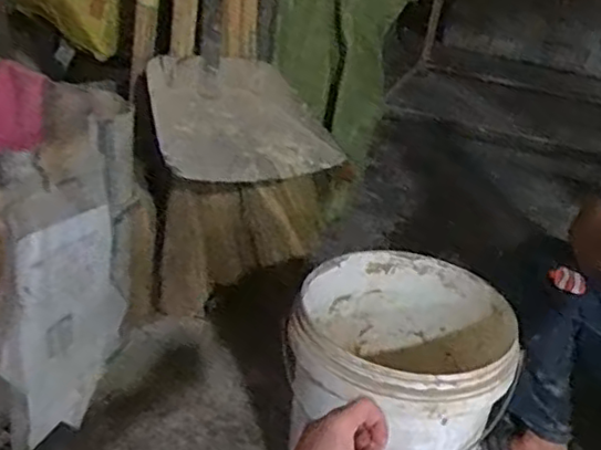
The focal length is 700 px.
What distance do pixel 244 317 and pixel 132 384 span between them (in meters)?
0.252

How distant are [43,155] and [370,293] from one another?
501 mm

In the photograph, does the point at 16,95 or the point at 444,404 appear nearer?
the point at 444,404

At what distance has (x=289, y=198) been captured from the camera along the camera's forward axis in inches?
59.17

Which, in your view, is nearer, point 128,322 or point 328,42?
point 128,322

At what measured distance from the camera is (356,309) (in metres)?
1.106

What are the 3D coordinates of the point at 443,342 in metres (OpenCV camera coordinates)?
(0.226, 0.186, 1.093)

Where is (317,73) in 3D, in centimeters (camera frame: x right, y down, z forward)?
(4.4, -37.8, 176.6)

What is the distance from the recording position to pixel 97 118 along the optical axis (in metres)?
1.058

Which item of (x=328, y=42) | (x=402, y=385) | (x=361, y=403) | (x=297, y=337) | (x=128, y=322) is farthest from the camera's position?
(x=328, y=42)

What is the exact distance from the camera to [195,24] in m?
1.218

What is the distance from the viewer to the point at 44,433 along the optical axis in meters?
0.975

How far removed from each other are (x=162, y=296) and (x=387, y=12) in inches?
37.24

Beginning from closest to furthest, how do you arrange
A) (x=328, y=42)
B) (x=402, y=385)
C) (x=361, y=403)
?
(x=361, y=403) → (x=402, y=385) → (x=328, y=42)

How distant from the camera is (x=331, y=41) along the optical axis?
1.713 meters

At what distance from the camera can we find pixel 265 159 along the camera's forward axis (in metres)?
1.147

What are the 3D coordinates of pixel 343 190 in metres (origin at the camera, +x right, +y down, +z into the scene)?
(0.110, -0.086, 1.763)

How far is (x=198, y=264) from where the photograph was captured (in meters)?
1.315

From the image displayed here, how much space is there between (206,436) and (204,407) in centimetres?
5.8

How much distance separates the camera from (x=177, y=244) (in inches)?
50.53

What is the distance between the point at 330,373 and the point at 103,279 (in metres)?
0.387

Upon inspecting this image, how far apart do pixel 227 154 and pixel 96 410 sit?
0.449 meters

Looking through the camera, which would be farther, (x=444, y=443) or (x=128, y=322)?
(x=128, y=322)
